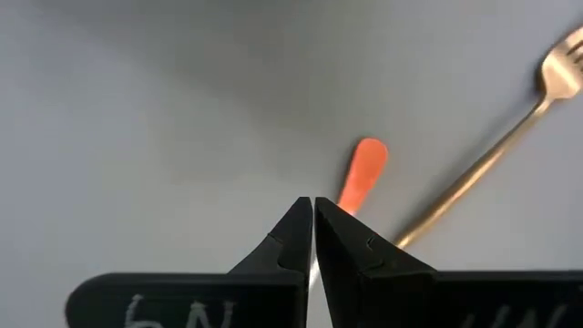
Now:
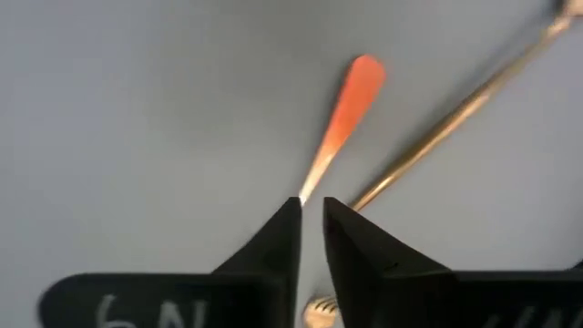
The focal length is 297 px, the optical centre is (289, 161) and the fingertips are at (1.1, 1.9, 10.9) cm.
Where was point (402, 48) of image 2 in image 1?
[403, 130]
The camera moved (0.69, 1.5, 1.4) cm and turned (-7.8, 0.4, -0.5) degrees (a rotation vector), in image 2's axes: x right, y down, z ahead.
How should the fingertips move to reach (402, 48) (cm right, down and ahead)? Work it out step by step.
Match in image 1: (403, 130)
Lens distortion: small
With the camera's turn undone = (403, 130) rotated by (7.8, -0.4, 0.5) degrees = (404, 89)
Parallax in y = 89 - 48 = 41 px
Pixels from centre = 89 - 161 = -72 px
Depth = (focal length * move down - pixels from centre * move ahead) / parallax = (297 * 1.5 - (-72) * 1.4) / 41 = (445.5 - (-100.8)) / 41 = 546.3 / 41 = 13.3 cm
Right of the camera = (x - centre x) * depth / focal length = (402 - 289) * 13.3 / 297 = 5.1 cm
Down from the camera = (y - centre y) * depth / focal length = (48 - 161) * 13.3 / 297 = -5.1 cm
From the fingertips = (right, down, depth) - fingertips = (5.1, -5.1, 13.3) - (1.1, 1.9, 10.9) = (4.0, -7.0, 2.4) cm
Would the fingertips close on that exact spot? no
